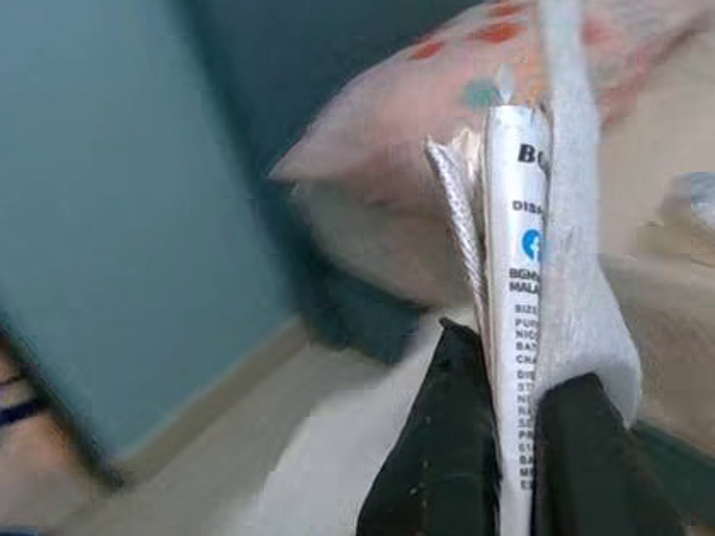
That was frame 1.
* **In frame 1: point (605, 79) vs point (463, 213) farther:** point (605, 79)
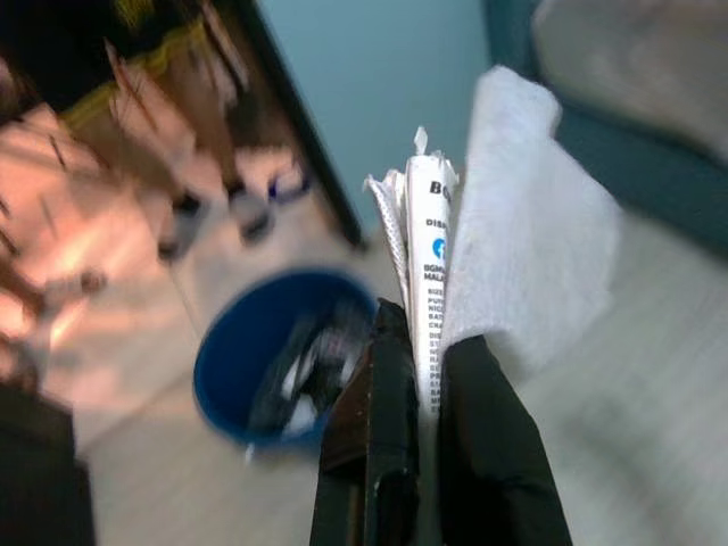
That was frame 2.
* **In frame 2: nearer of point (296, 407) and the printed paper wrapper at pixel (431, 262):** the printed paper wrapper at pixel (431, 262)
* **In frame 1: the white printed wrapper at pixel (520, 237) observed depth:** 9.5 centimetres
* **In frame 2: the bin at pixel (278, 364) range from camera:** 74.8 centimetres
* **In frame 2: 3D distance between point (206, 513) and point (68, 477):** 29.1 centimetres
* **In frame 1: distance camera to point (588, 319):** 8.7 centimetres
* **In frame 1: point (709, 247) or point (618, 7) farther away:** point (618, 7)
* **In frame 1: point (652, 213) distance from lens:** 74.0 centimetres
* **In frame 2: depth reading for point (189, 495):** 86.1 centimetres
